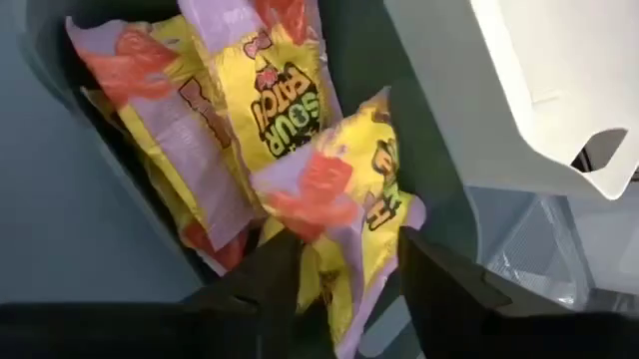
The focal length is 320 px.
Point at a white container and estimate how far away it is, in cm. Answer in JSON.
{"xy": [524, 63], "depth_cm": 25.7}
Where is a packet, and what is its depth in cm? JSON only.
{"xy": [141, 58], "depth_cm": 8.7}
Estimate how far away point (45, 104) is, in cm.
11.2
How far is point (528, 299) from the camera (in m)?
0.06
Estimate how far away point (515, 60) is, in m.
0.26
